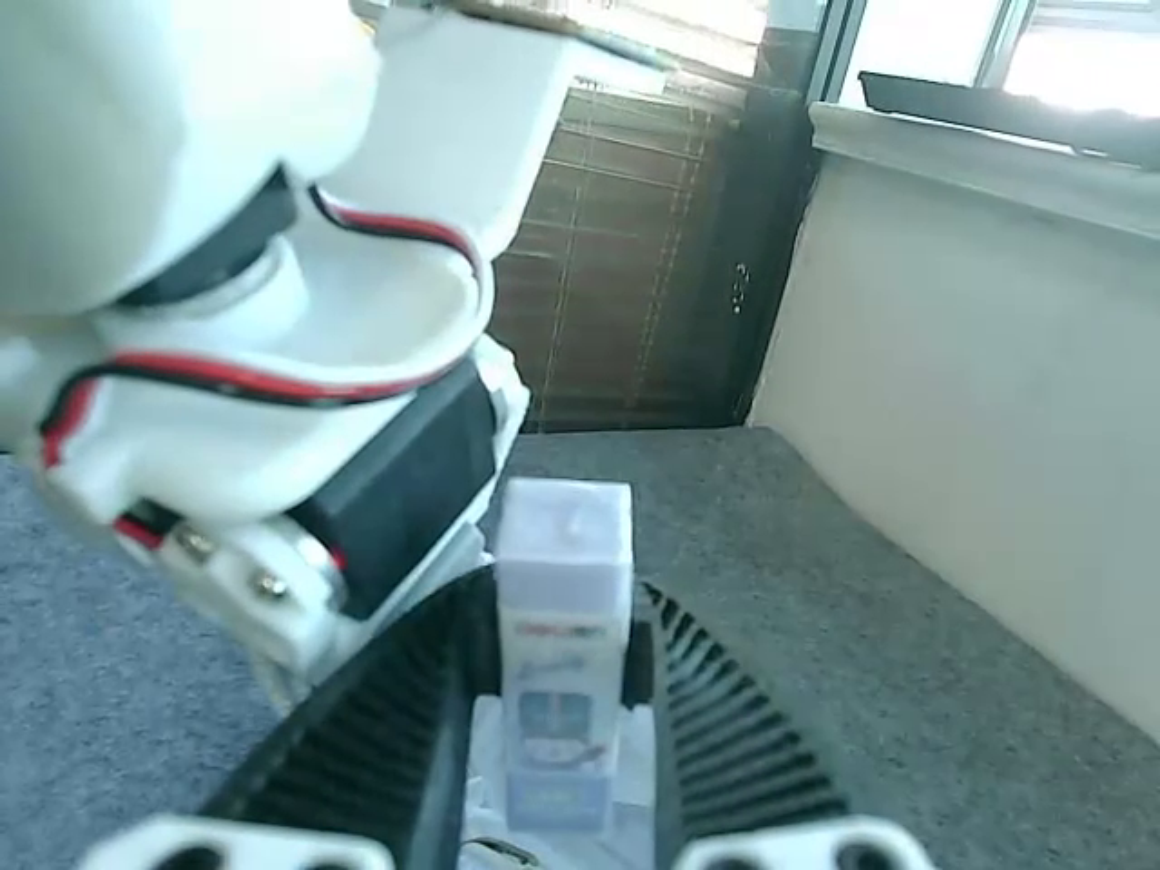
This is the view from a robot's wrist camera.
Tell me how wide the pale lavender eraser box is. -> about 1.7 centimeters
